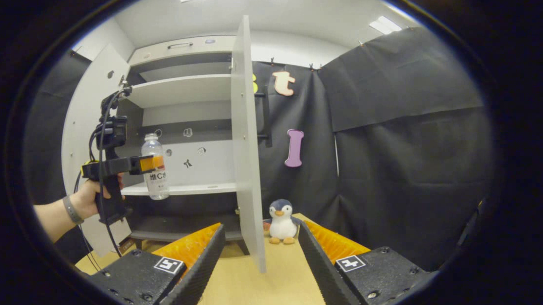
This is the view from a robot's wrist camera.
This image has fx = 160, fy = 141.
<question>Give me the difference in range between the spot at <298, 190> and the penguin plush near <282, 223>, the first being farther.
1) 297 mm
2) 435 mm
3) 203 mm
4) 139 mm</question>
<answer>2</answer>
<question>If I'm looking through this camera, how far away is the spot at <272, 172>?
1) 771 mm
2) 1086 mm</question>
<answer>2</answer>
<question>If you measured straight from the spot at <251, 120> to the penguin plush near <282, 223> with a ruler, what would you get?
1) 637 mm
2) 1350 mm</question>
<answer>1</answer>
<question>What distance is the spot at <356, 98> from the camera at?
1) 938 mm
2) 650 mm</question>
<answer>1</answer>
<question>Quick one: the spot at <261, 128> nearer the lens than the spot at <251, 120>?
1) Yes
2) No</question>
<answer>2</answer>
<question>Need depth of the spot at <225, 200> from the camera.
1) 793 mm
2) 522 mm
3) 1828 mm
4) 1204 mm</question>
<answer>1</answer>
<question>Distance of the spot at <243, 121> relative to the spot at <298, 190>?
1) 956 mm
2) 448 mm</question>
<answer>1</answer>
